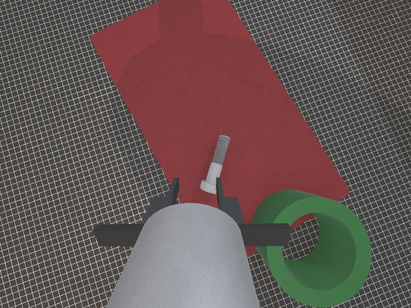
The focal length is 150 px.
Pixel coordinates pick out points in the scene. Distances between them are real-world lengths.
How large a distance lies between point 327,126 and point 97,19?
0.376m

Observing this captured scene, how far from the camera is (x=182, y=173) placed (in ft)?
0.663

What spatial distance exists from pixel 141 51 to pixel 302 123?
0.843ft

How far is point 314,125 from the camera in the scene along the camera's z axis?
0.692ft

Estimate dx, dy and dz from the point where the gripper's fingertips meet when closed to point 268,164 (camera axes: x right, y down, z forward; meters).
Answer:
(0.097, -0.016, 0.046)

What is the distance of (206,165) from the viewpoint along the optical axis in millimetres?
203

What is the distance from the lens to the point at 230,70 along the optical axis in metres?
0.214

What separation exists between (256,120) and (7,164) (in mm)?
353

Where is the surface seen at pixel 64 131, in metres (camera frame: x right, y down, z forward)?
(-0.199, -0.031, 0.207)

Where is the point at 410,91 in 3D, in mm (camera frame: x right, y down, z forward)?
(303, -93, 216)

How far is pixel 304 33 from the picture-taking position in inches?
8.74

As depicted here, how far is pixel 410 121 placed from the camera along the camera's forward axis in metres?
0.213

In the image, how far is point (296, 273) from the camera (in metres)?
0.166

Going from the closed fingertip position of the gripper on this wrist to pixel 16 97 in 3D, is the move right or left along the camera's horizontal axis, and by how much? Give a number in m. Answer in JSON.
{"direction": "left", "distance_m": 0.263}

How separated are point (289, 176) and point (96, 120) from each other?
28.3 cm

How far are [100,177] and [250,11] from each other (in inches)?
13.03

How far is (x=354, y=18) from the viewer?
22.5cm

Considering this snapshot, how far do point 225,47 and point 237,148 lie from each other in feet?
0.497

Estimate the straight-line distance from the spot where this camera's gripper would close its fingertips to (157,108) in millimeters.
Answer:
123

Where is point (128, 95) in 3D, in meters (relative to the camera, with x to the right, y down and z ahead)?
(-0.110, -0.083, 0.210)

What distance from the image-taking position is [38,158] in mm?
204
